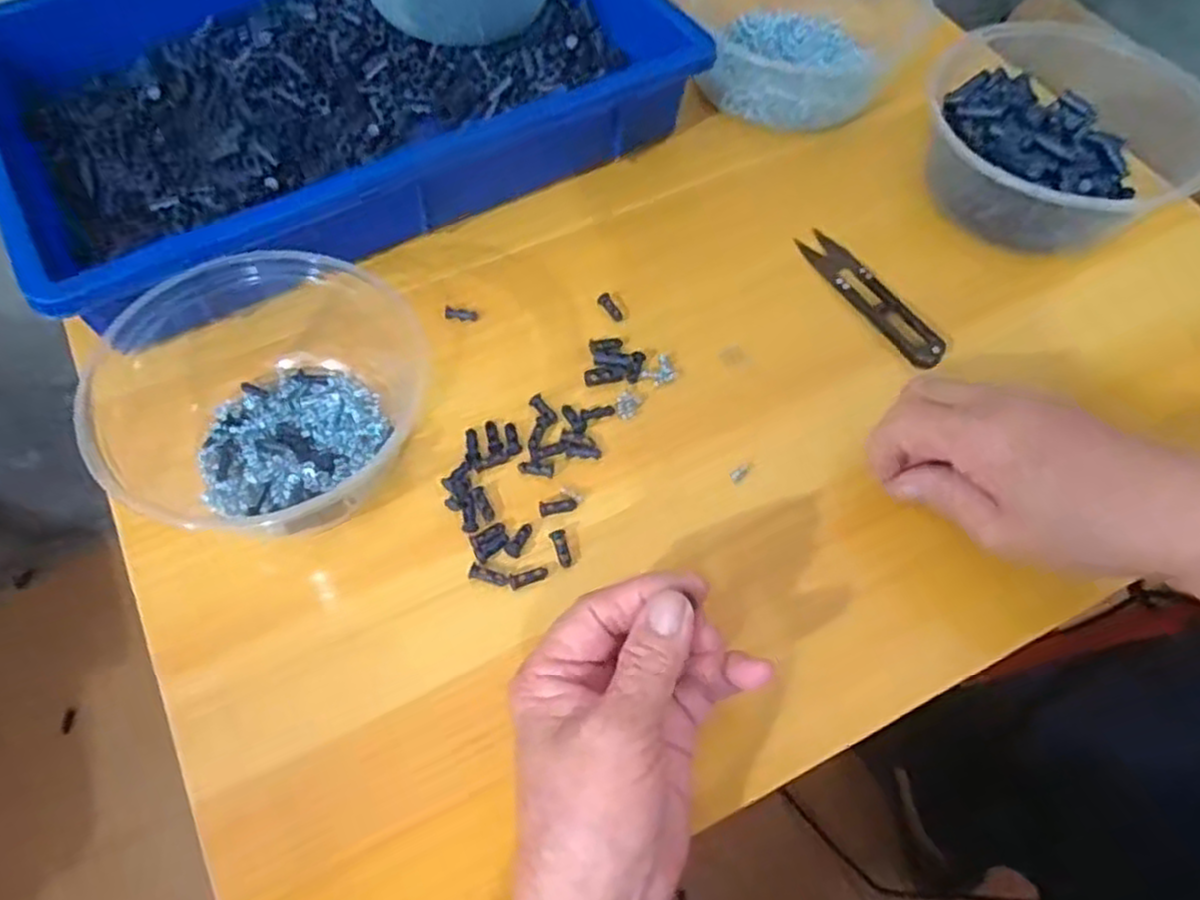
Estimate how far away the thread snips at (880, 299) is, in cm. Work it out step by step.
Edge pixels: (800, 240), (935, 367)
Actual size ≈ 9.7 cm
Size in pixels = √((935 - 800)² + (367 - 240)²) = 185 px
Focal length ≈ 770 px
Depth = focal length · actual size / size in pixels = 770 · 9.7 / 185 = 40.4 cm
